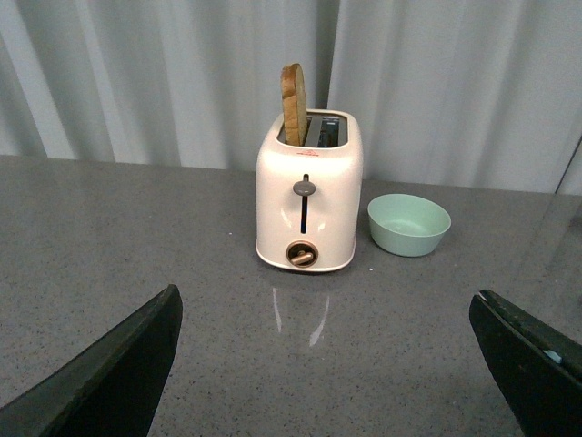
remaining stroke from fingertips to the toaster @ column 310, row 182: 28.3 centimetres.
